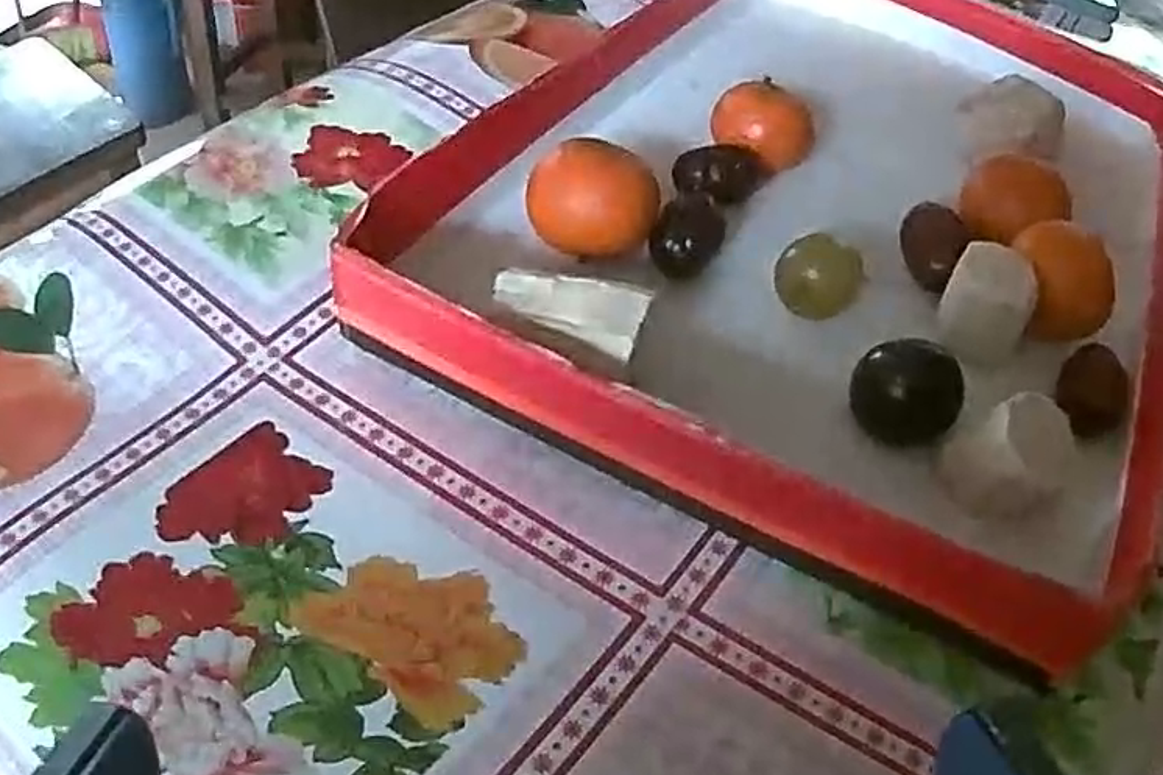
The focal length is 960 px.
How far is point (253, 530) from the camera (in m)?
0.20
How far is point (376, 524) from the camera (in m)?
0.20
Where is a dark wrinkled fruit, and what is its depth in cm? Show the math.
Position in the image: (909, 384)
Opposite edges: (906, 339), (906, 445)
Apparent size = 445 - 339 = 106 px
Real size ≈ 2.5 cm
Distance = focal length · real size / apparent size = 960 · 2.5 / 106 = 22.6 cm
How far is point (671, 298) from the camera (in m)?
0.25
